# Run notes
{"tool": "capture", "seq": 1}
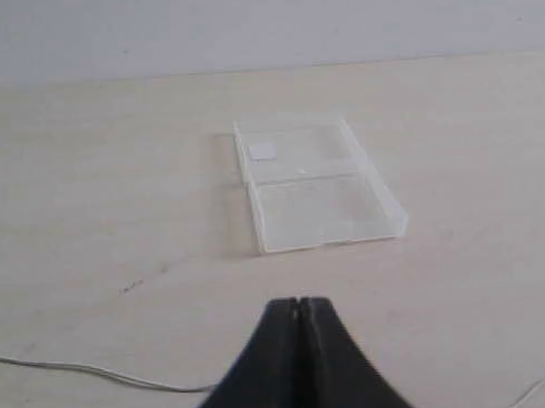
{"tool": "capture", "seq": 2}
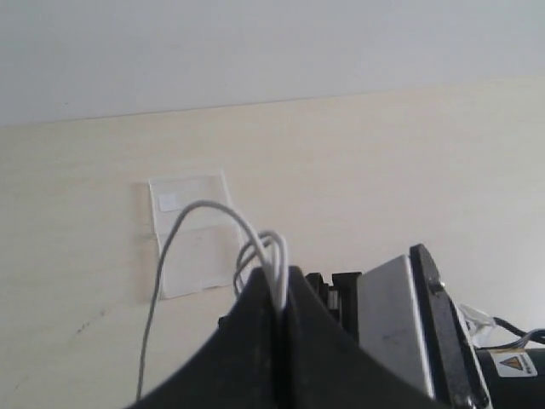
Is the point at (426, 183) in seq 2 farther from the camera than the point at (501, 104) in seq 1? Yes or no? Yes.
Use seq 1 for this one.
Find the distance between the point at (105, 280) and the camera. 380 millimeters.
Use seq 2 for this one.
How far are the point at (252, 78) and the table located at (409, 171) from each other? 305 millimeters.
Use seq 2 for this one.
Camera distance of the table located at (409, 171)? 696 millimeters.
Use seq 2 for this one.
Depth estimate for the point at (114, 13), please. 566 millimeters.
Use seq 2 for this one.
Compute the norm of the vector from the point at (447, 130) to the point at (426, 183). 156 millimeters.
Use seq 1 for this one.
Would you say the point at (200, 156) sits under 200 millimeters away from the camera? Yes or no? No.
